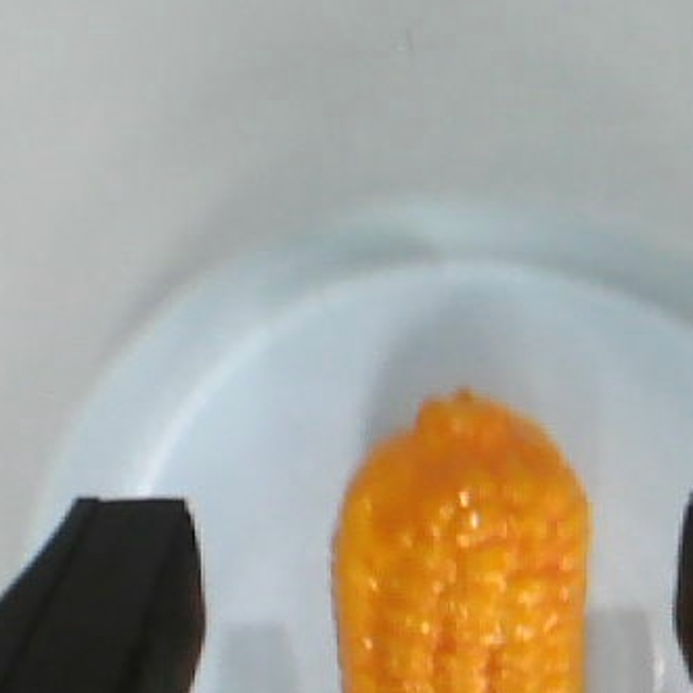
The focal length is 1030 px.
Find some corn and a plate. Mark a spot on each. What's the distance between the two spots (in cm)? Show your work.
Corn: pixel (461, 539), depth ≈ 16.4 cm
Plate: pixel (243, 407), depth ≈ 21.0 cm
Offset in the image plane ≈ 4.5 cm
Depth offset = 21.0 - 16.4 = 4.6 cm
Total distance = √(offset in the image plane² + depth offset²) = √(4.5² + 4.6²) = 6.4 cm
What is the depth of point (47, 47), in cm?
20.9
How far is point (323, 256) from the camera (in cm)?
20.4
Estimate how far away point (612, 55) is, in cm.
18.9
